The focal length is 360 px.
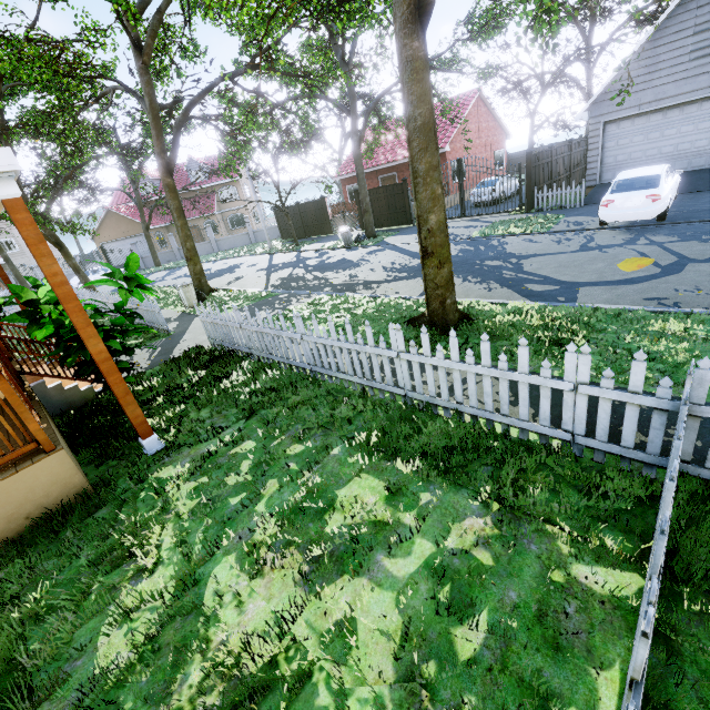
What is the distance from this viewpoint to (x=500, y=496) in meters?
3.26

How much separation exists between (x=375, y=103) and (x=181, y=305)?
45.9 feet

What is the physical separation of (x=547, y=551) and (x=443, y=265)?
4917 millimetres

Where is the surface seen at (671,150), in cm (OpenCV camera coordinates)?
(1269, -820, 1422)

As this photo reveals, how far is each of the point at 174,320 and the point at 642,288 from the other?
13.2m

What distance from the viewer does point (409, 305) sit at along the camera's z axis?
28.7ft

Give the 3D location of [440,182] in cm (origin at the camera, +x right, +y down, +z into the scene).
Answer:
(144, -289, 594)

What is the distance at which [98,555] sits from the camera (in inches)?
139

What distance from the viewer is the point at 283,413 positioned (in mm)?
5156

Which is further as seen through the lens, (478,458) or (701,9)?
(701,9)

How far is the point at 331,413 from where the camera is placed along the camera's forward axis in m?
4.80

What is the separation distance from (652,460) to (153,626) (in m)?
4.34

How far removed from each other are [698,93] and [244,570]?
20.4m

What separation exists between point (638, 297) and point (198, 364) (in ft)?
29.4

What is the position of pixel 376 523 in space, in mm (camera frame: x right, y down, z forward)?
(196, 1520, 3211)

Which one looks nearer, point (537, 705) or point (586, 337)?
point (537, 705)

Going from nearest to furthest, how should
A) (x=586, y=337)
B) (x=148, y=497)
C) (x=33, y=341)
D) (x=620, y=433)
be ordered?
(x=620, y=433) < (x=148, y=497) < (x=586, y=337) < (x=33, y=341)

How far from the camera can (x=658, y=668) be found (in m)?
1.99

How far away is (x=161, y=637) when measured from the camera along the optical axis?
8.85 ft

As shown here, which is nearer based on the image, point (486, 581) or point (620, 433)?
point (486, 581)

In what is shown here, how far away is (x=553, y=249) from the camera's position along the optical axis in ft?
35.6

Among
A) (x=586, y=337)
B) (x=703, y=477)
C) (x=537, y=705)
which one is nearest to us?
(x=537, y=705)

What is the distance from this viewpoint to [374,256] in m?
15.8
